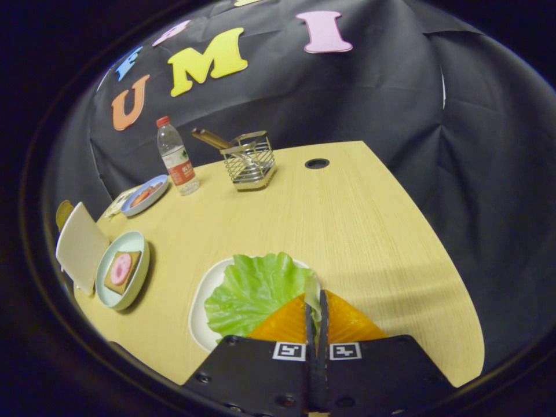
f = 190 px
1. How far is the leafy greens near (254, 289) from point (387, 260), in m? Digits only.
0.147
2. How far is point (290, 160) from point (465, 242), in m? Digits only.
0.704
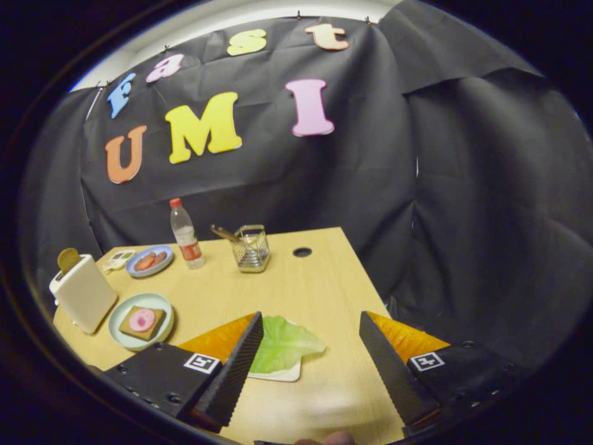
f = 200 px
3. How far is the worktop near (307, 284) from point (430, 147), in m? Digits only.
0.681
4. How far is point (446, 304) from point (364, 83), in m? Digits only.
1.099
